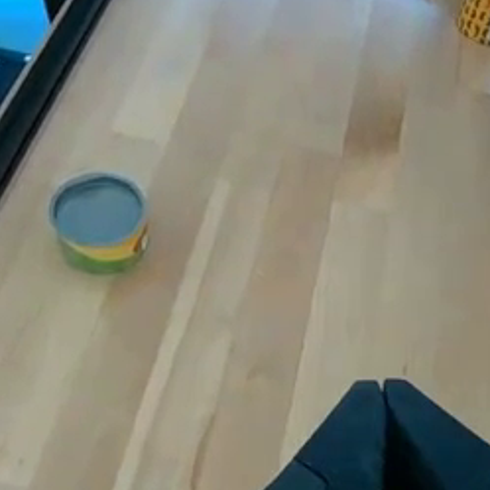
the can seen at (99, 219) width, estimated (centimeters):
6
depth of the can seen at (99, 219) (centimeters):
44
